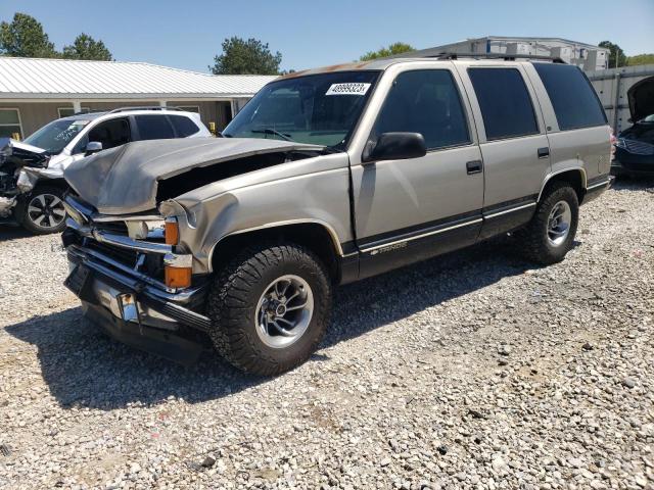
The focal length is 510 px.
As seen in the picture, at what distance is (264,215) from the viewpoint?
3.09m

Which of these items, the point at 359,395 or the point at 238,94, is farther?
the point at 238,94

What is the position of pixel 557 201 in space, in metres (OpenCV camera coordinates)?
(2.41, -0.45, 5.28)

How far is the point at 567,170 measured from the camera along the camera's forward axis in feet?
17.3

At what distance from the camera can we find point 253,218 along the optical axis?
3051mm

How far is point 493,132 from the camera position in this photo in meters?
4.52

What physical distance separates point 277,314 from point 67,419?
4.57 ft

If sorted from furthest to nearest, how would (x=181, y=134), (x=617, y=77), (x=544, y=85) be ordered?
(x=617, y=77), (x=181, y=134), (x=544, y=85)

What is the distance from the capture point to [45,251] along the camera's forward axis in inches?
275

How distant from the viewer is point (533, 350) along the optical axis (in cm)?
368

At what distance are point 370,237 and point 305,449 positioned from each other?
1.59m

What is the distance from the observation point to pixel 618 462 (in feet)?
8.18

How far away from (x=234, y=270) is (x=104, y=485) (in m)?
1.30

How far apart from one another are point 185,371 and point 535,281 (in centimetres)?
348

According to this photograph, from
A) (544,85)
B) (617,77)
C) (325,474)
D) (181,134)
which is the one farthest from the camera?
(617,77)

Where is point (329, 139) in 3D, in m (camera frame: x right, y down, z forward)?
(0.02, -0.78, 3.75)

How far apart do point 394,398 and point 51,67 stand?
24.5m

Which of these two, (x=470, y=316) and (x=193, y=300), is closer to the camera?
(x=193, y=300)

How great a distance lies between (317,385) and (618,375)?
1.95 m

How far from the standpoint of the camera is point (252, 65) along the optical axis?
7069cm

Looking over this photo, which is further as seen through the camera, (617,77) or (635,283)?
(617,77)

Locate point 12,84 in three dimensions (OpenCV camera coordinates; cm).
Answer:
(-1159, -593, 1862)

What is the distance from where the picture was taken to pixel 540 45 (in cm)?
1167
